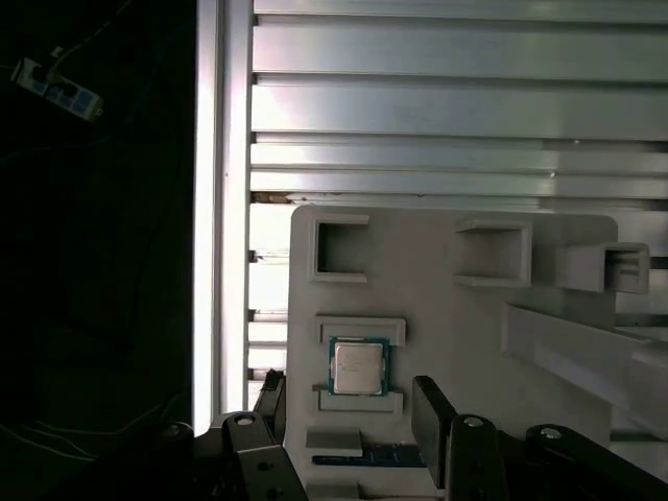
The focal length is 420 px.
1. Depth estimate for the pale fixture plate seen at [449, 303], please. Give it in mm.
272 millimeters.
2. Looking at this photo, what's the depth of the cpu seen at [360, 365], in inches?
10.2 inches.
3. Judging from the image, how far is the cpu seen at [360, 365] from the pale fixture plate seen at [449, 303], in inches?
2.8 inches.
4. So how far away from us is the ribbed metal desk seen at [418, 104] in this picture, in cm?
27.8 centimeters.
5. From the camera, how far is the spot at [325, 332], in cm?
26.3 centimeters.
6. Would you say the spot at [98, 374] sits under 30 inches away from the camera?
No.
